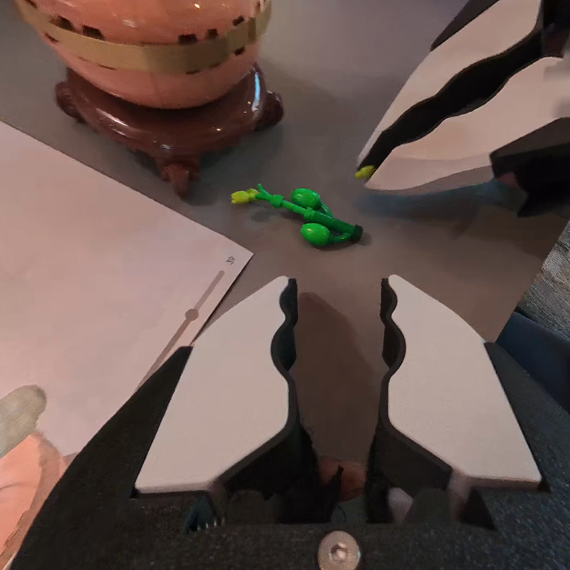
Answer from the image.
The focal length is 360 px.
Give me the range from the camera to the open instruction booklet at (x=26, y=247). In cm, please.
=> 15.8 cm
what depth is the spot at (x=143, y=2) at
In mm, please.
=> 113 mm
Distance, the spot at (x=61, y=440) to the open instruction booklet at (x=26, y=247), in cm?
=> 7.6 cm
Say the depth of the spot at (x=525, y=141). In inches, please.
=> 4.6 in
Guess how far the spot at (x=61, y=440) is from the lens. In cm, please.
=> 13.0 cm
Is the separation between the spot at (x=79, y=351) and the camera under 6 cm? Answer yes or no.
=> No
